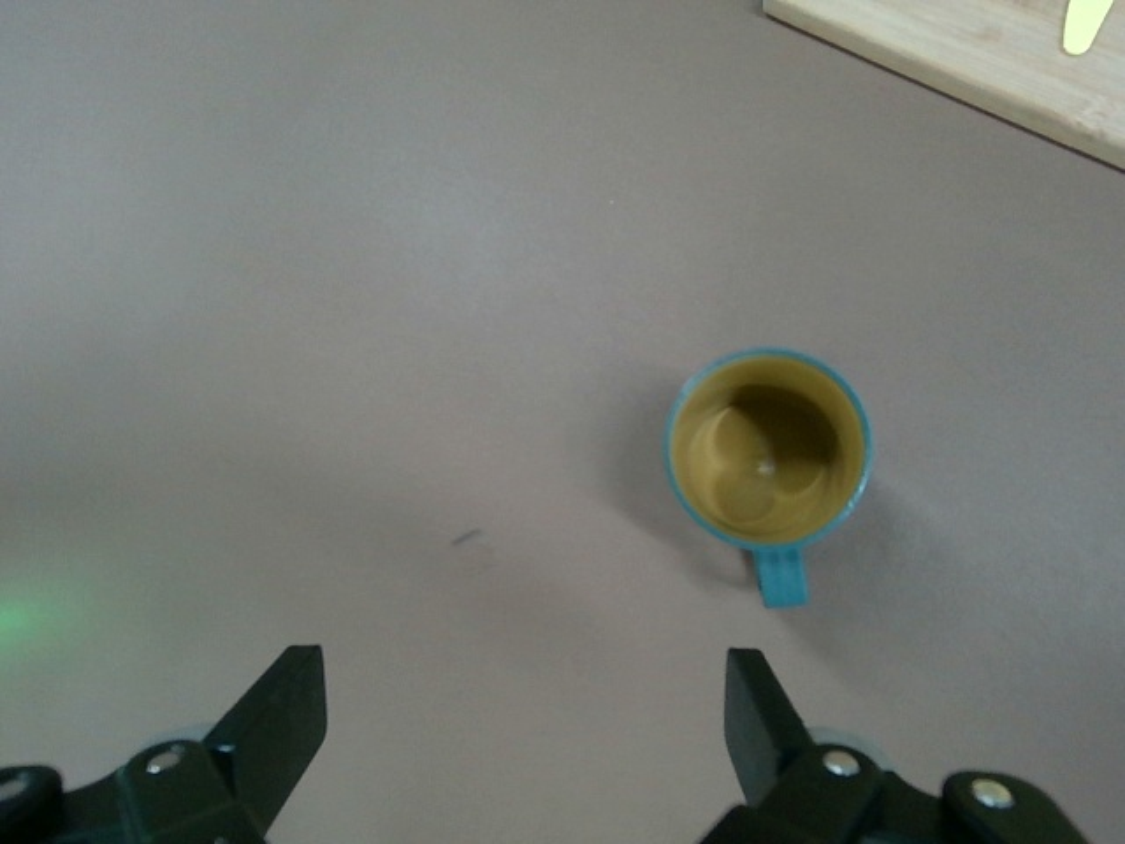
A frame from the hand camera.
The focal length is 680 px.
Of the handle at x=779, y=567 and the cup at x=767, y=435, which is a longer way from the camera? Of the handle at x=779, y=567 and the cup at x=767, y=435, the one farther from the camera is the cup.
